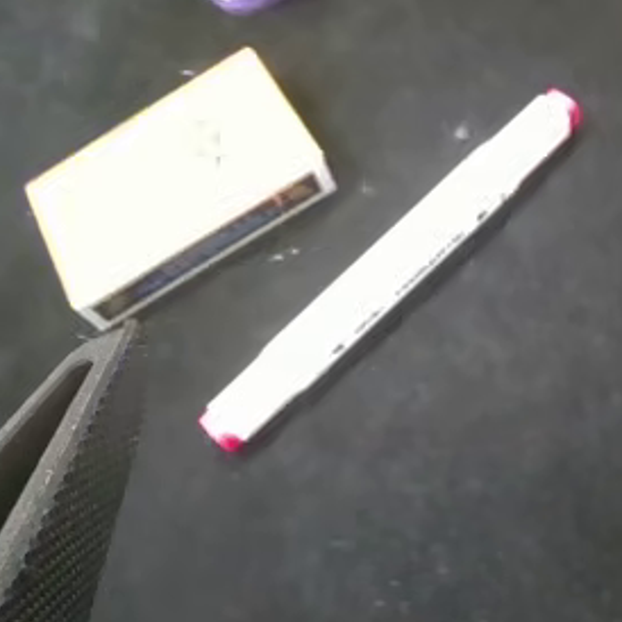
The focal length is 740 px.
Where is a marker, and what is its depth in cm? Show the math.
Location: (480, 187)
Edge pixels: (212, 437), (571, 100)
Span in the image = √((571 − 212)² + (437 − 100)²) = 492 px
True span ≈ 15.0 cm
Depth = focal length × true span ÷ span in the image = 740 × 15.0 ÷ 492 = 22.6 cm
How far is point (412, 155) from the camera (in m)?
0.248
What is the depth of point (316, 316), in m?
0.221
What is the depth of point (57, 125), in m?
0.296
